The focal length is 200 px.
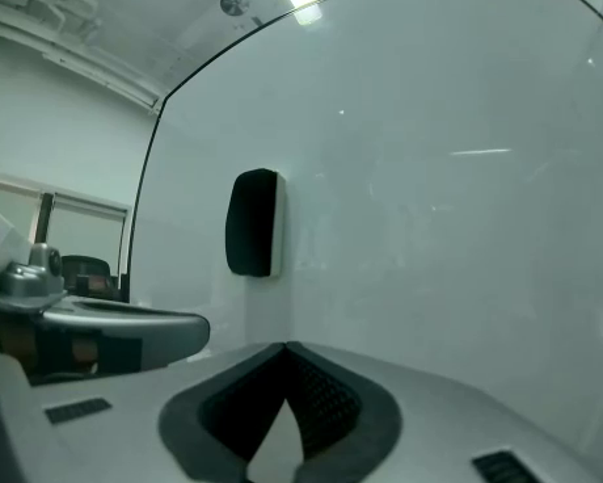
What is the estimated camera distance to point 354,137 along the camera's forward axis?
0.185 metres

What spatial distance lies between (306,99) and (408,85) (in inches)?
4.74

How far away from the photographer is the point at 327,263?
6.90 inches

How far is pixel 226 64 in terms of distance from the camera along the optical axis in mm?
336

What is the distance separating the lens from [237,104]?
278mm

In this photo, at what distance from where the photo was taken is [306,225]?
0.190 m

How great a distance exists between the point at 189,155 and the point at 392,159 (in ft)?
1.085

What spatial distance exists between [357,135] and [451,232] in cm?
12.5

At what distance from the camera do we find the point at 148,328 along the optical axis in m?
0.077

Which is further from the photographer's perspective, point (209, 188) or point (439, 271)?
point (209, 188)

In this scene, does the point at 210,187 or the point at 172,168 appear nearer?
the point at 210,187

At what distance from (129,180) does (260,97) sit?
206.0cm

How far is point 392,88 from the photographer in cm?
17.5

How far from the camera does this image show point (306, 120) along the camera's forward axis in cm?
21.3

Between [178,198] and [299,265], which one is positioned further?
[178,198]

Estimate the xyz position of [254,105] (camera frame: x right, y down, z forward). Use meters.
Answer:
(-0.066, -0.204, 0.258)

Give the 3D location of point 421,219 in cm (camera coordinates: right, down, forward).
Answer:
(9.7, -1.8, 14.9)

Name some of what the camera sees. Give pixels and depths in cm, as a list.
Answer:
- eraser [254,223]: 18.3 cm
